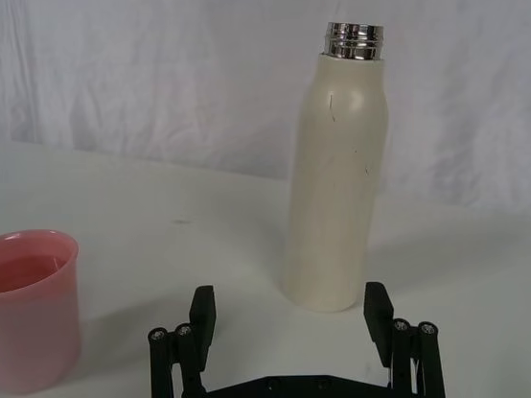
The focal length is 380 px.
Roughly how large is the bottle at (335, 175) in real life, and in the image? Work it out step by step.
Actual span ≈ 22.6 cm
Edges: (319, 311), (355, 23)
Apparent span = √((355 - 319)² + (311 - 23)²) = 290 px
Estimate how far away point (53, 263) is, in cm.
25.5
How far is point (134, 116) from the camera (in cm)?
65.7
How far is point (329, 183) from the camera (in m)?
0.273
